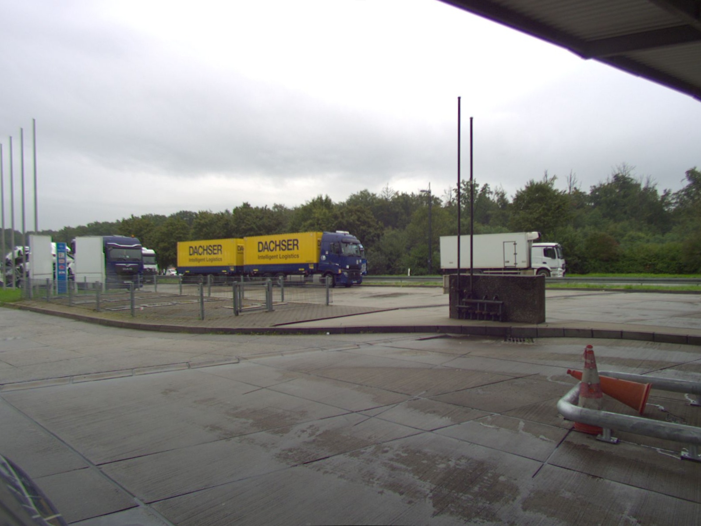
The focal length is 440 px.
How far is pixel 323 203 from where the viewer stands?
189 feet

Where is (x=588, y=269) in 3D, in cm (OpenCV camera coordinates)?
(2222, 60, 4014)

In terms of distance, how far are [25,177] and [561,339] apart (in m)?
31.4

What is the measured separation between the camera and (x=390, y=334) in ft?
30.8

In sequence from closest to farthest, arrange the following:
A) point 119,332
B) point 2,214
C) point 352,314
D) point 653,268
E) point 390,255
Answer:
point 119,332
point 352,314
point 2,214
point 653,268
point 390,255

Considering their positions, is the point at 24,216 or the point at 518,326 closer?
the point at 518,326

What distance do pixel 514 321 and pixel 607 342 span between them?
208 cm

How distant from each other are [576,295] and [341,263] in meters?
15.3

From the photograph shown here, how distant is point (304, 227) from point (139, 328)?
4321cm

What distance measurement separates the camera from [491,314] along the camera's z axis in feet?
32.9

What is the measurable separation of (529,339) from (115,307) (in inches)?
524

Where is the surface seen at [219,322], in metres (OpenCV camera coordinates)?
(-3.22, 1.43, 10.89)

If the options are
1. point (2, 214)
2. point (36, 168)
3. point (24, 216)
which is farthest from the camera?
point (2, 214)

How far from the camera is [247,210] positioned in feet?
216

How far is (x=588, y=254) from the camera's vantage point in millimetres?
41188

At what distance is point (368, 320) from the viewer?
35.6ft

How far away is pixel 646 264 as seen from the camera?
3817 cm

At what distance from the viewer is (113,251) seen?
2975cm

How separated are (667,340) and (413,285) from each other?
23240mm

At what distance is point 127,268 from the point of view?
1187 inches

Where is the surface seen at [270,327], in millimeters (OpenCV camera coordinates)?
(-1778, 1400, 9849)

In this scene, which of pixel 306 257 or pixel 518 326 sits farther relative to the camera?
pixel 306 257

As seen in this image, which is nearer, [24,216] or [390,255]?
[24,216]
